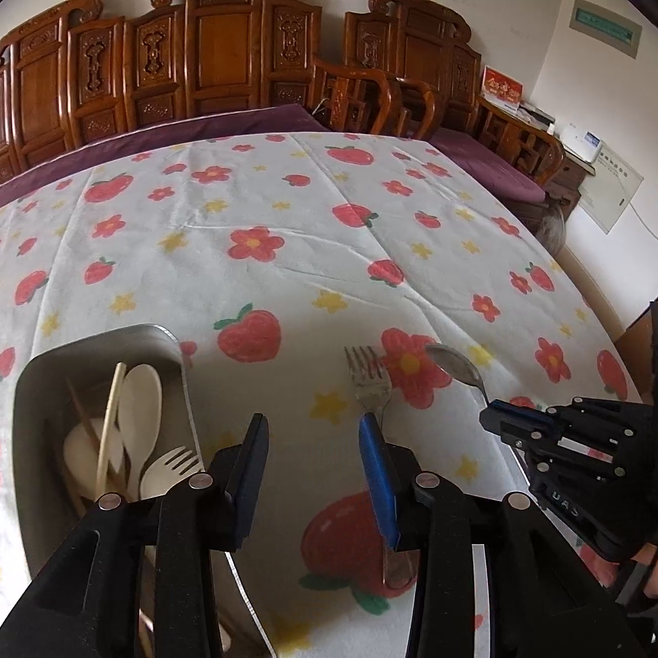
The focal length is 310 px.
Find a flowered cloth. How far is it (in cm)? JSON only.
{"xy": [274, 252], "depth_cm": 28.5}
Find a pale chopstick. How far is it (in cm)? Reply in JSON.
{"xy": [103, 462], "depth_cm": 13.6}
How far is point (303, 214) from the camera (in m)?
0.325
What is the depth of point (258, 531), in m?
0.159
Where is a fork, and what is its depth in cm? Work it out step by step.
Position in the image: (370, 375)
Edges: (354, 390), (391, 381)
Size in pixels = sqrt((391 - 354)^2 + (390 - 381)^2) = 38 px
Real size ≈ 2.8 cm
Depth = focal length * real size / size in pixels = 310 * 2.8 / 38 = 22.8 cm
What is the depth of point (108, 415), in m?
0.144
